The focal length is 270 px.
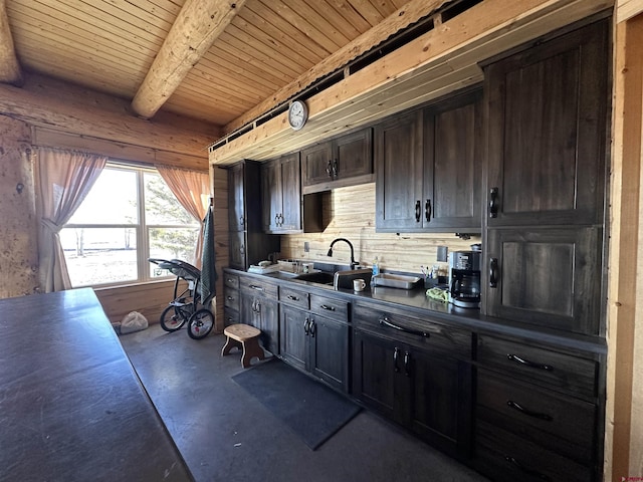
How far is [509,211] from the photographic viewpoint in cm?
143

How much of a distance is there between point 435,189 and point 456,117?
19.0 inches

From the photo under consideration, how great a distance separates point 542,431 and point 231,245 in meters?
3.58

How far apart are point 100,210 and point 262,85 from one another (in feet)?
8.95

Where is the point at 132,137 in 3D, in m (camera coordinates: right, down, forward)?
(-2.54, -1.39, 3.56)

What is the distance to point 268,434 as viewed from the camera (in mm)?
1869

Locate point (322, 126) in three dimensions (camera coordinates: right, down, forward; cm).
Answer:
(0, -101, 234)

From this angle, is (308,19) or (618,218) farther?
(308,19)

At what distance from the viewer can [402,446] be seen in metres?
1.77

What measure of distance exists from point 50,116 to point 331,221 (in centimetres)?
342

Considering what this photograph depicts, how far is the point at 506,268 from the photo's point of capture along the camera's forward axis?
1.46 meters

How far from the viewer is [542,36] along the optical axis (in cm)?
130

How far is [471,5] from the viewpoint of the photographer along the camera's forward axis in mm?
1367

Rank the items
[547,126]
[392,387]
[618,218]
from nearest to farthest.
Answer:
[618,218] → [547,126] → [392,387]

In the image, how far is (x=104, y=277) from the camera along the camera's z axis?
364 centimetres

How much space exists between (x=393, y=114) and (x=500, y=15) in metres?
0.94

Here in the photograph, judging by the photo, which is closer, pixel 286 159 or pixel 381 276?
pixel 381 276

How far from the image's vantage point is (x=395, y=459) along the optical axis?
167 cm

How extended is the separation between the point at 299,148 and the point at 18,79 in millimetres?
2976

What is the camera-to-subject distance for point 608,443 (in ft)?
3.62

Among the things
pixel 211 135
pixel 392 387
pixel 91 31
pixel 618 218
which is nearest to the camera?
pixel 618 218

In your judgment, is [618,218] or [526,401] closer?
[618,218]

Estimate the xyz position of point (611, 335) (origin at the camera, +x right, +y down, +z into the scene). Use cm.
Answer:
(118, 39, 108)
